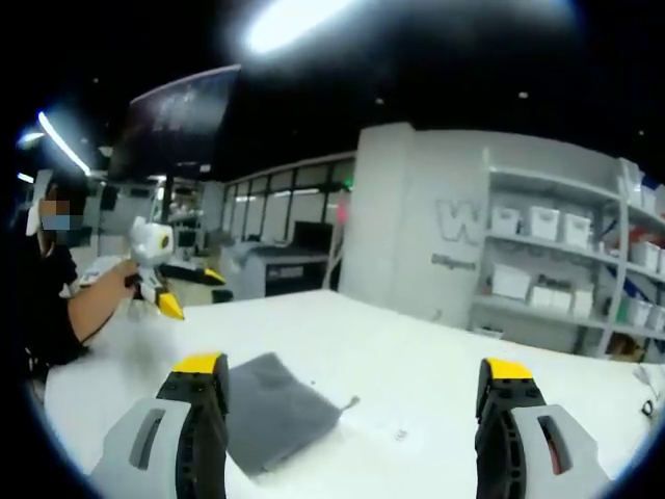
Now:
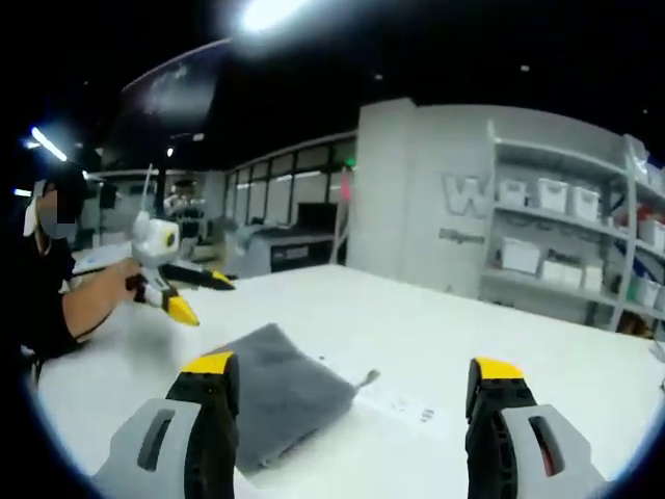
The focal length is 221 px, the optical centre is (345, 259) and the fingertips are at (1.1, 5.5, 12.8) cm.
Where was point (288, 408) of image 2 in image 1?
[285, 422]
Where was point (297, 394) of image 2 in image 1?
[292, 412]
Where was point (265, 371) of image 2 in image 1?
[267, 394]
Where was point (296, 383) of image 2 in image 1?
[292, 403]
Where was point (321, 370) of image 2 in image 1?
[312, 393]
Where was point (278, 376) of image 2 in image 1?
[278, 399]
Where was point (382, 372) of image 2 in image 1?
[363, 398]
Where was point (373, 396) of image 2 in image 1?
[356, 418]
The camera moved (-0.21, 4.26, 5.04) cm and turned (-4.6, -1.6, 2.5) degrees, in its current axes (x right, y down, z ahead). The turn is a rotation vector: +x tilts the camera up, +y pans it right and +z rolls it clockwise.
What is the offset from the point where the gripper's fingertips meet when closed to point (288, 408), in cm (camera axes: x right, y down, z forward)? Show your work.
In image 1: (285, 422)
Lens distortion: too large to triangulate
Depth ≈ 18.7 cm
Right of the camera ≈ -6.0 cm
Down from the camera ≈ 15.5 cm
Offset = (right, down, depth) - fingertips = (-6.0, 15.5, 18.7) - (1.1, 5.5, 12.8) = (-7.1, 10.0, 5.9) cm
Between the fingers? no
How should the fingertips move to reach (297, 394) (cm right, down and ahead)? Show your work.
In image 1: (292, 412)
Lens distortion: too large to triangulate
Depth ≈ 20.8 cm
Right of the camera ≈ -5.3 cm
Down from the camera ≈ 15.0 cm
Offset = (right, down, depth) - fingertips = (-5.3, 15.0, 20.8) - (1.1, 5.5, 12.8) = (-6.4, 9.5, 8.0) cm
Between the fingers? no
